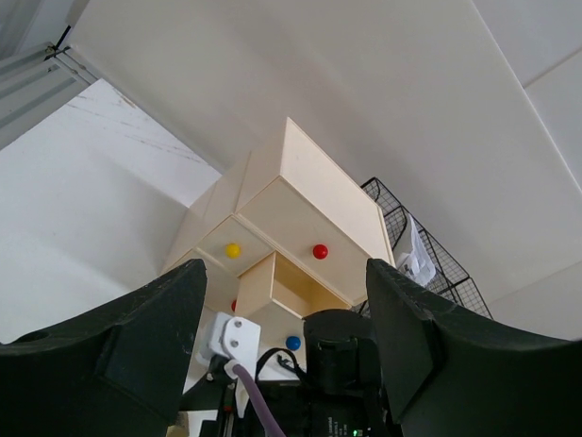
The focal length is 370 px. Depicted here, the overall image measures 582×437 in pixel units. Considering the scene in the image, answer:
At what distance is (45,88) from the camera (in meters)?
0.577

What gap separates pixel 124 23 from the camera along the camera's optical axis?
651mm

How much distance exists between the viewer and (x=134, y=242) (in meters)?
0.516

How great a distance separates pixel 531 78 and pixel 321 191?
0.522 m

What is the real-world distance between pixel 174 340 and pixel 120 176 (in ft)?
1.698

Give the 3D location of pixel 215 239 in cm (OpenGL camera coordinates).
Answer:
(-9.5, -2.6, -46.5)

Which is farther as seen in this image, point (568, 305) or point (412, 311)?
point (568, 305)

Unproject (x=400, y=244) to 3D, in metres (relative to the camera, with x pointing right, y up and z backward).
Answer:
(0.195, -0.047, -0.653)

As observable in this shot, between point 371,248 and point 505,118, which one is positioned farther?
point 505,118

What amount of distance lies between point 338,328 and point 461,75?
0.586 m

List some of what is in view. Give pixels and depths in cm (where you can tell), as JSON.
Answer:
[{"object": "blue knob", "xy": [292, 343]}, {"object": "yellow knob", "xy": [234, 250], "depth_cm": 46.9}, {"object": "red knob", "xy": [321, 252], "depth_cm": 46.1}]

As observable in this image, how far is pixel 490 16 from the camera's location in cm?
63.4

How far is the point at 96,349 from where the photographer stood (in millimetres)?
71

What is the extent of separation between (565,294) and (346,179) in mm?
745

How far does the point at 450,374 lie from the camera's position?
65 mm

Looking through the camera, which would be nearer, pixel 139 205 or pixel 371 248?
pixel 371 248

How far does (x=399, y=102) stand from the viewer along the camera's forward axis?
71.5 cm

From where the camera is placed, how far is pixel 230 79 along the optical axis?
2.298 feet
